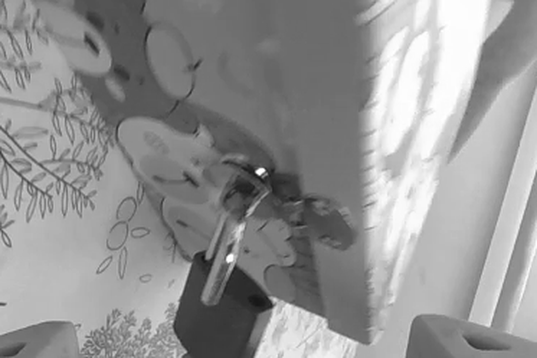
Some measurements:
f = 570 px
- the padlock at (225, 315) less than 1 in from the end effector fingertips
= No
